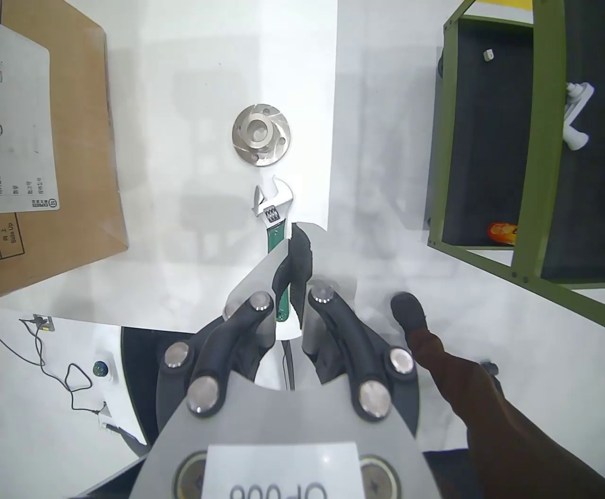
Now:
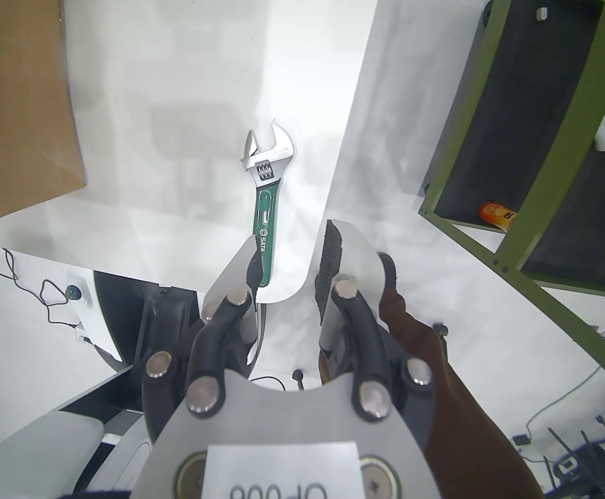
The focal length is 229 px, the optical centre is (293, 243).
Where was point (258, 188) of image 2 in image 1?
[268, 229]
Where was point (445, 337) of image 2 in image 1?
[497, 376]
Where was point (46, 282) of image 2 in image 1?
[72, 366]
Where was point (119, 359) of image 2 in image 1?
[143, 441]
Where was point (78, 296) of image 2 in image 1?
[105, 373]
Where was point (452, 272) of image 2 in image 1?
[481, 301]
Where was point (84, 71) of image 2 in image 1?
[129, 161]
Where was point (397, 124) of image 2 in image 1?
[387, 171]
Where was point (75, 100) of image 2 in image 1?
[121, 183]
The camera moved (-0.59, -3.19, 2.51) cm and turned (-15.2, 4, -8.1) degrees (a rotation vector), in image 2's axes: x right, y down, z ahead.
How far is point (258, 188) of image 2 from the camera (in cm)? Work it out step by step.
Match in image 1: (268, 229)
Lens distortion: small
Corrected for the turn = (268, 229) rotated by (15.2, -4, 8.1) degrees = (257, 160)
Parallax in y = 160 - 188 = -28 px
Pixels from centre = 160 - 243 = -83 px
Depth = (focal length · move down - pixels from centre · move ahead) / parallax = (229 · (-3.19) - (-83) · 2.51) / (-28) = (-730.51 - (-208.33)) / (-28) = -522.18 / (-28) = 18.6 cm
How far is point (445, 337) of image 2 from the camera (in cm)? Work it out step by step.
Match in image 1: (497, 376)
Lens distortion: too large to triangulate
Estimated depth ≈ 104.2 cm
